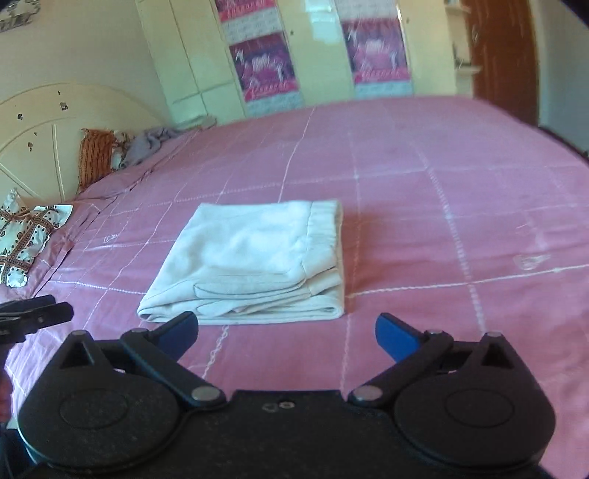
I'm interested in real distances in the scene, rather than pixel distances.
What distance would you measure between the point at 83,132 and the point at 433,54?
213.9 centimetres

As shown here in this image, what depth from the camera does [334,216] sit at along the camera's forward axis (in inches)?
15.27

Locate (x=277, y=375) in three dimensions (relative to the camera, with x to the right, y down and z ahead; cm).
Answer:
(-1.3, 13.2, 27.7)

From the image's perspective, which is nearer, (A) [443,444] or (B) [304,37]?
(A) [443,444]

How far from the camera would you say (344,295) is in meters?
0.33

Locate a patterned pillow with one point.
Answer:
[26, 240]

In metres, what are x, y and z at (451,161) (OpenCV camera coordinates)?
(0.365, -0.205, 0.521)

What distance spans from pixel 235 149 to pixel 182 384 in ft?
3.15

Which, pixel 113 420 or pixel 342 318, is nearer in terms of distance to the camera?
pixel 113 420

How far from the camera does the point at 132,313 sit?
40.0cm

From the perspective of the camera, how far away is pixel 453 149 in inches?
22.22

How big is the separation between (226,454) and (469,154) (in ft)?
2.34

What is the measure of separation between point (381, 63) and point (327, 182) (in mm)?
1473

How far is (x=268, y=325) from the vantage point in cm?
32.9

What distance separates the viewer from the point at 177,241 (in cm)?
47.4

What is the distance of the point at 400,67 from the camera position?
1.41 metres

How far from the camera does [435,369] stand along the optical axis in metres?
0.07
